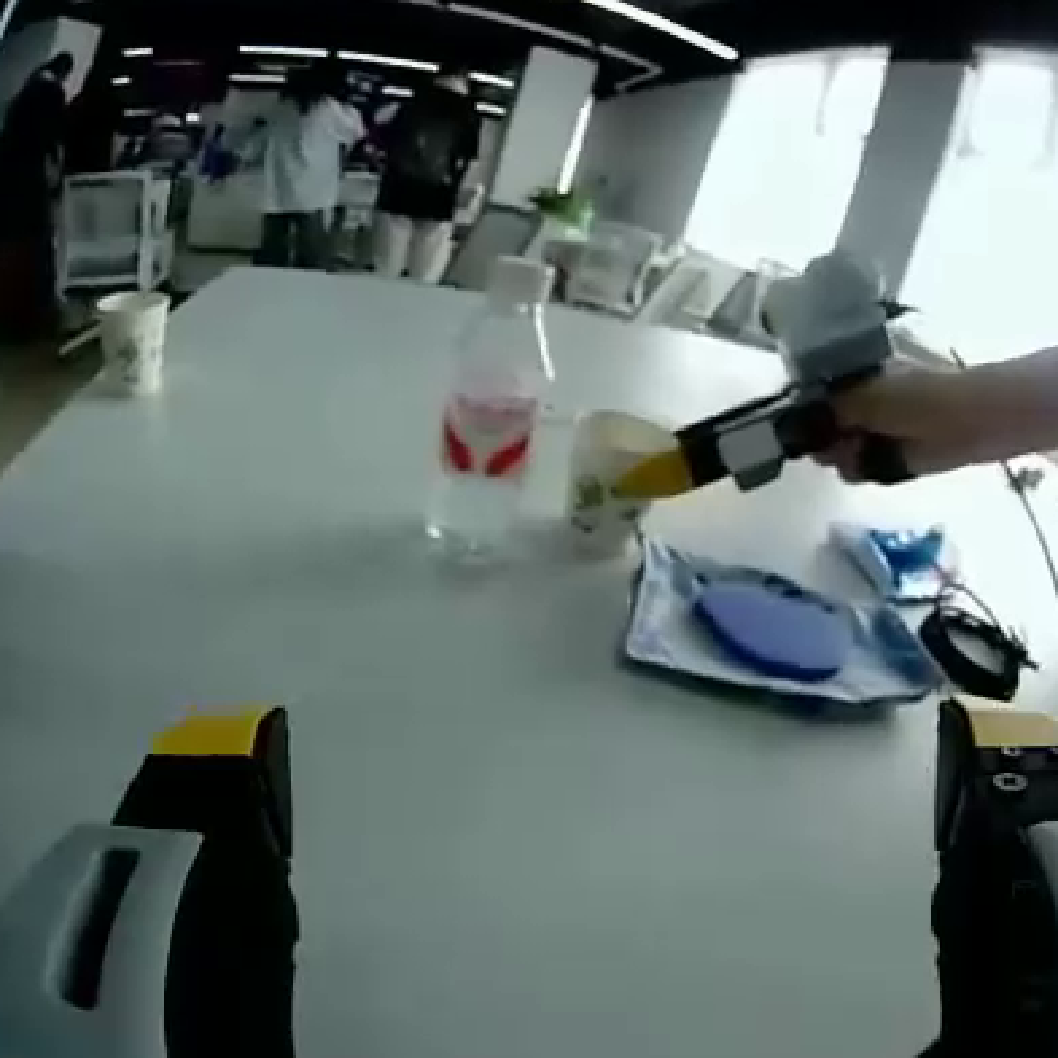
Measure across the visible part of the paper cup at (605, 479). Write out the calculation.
Actual span ≈ 9.2 cm
Edge pixels: (578, 542), (633, 417)
Span in the image = √((633 − 578)² + (542 − 417)²) = 137 px
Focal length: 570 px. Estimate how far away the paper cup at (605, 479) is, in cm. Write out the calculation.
Distance from the camera = focal length × actual span / span in the image = 570 × 9.2 / 137 = 38.3 cm
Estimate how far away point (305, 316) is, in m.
0.678
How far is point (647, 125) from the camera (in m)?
5.018
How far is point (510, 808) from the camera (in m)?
0.198
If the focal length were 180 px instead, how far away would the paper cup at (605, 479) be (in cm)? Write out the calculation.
Distance from the camera = focal length × actual span / span in the image = 180 × 9.2 / 137 = 12.1 cm
